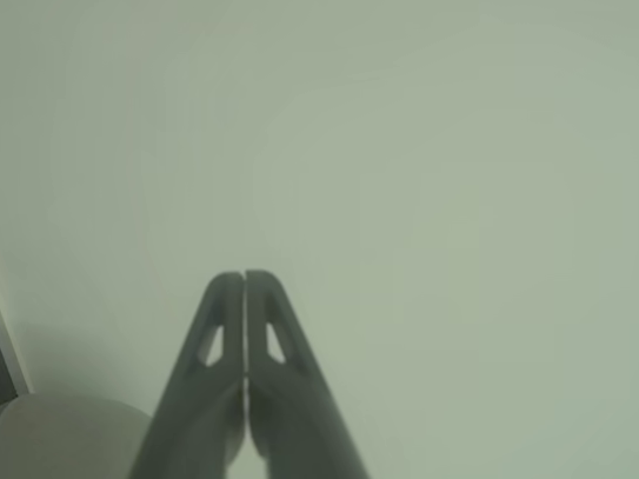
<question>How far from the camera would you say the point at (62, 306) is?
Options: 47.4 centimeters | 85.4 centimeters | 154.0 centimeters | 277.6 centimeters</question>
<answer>85.4 centimeters</answer>
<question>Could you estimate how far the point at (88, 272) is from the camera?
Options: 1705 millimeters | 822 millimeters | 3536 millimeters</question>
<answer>822 millimeters</answer>
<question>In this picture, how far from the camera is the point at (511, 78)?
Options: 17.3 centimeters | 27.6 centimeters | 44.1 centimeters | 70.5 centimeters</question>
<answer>70.5 centimeters</answer>
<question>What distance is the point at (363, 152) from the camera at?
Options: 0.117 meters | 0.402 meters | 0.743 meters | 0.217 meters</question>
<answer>0.743 meters</answer>
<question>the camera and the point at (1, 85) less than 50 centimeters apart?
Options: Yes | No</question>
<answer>No</answer>
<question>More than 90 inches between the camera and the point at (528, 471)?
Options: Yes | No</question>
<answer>No</answer>
